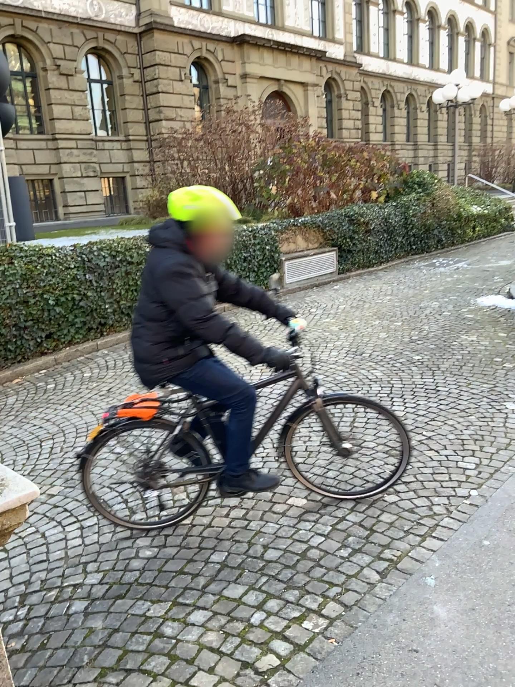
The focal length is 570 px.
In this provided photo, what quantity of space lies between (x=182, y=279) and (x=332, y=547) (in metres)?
1.49

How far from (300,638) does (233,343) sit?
122 centimetres

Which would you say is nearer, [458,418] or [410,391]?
[458,418]

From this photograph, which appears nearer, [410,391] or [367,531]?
[367,531]

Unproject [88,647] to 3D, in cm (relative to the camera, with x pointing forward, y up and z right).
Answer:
(230, -125, -68)

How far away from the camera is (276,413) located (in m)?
3.01

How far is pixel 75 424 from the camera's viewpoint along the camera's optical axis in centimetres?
490

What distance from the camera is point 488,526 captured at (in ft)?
9.45

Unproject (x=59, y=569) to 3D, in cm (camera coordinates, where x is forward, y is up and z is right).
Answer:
(290, -119, -101)

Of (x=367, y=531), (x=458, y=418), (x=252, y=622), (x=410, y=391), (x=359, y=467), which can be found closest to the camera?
(x=252, y=622)

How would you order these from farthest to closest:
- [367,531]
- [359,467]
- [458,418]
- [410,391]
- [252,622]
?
[410,391] > [458,418] > [359,467] > [367,531] > [252,622]

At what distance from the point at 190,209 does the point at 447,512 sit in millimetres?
2063

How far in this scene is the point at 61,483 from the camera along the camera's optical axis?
398cm

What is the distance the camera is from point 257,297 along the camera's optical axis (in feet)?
10.1

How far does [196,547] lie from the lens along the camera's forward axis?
2.92 m

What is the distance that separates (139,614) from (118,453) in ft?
5.42

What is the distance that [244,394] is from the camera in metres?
2.76

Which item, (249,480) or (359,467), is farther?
(359,467)

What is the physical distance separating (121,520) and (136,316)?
133 cm

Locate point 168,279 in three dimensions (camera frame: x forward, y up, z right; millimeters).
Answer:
(2488, 248, -382)

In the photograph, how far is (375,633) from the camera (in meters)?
2.19

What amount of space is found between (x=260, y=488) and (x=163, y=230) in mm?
1391

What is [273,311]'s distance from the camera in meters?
3.03
